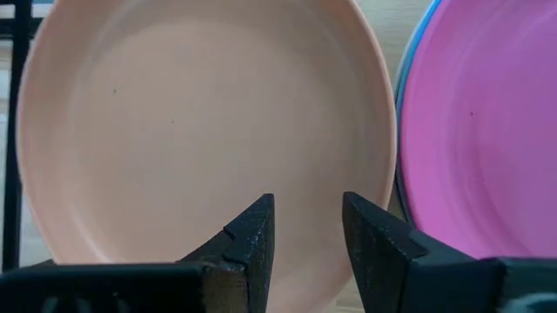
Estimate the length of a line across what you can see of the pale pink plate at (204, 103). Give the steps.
Real span ≈ 18.7 cm
Opposite edges: (18, 156), (394, 156)
Apparent span = 394 − 18 = 376 px
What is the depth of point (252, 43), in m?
0.155
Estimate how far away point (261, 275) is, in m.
0.072
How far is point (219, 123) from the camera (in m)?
0.159
